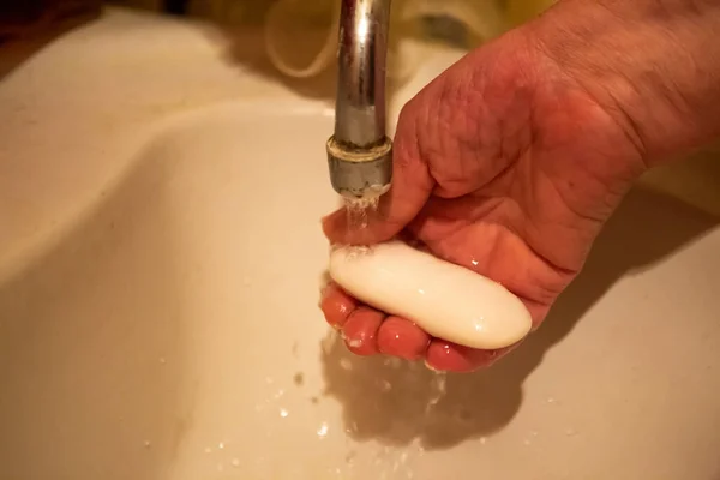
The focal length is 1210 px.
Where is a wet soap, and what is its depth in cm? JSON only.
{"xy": [431, 294], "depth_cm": 45.8}
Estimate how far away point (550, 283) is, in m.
0.482
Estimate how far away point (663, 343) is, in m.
0.493
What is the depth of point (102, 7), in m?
0.578
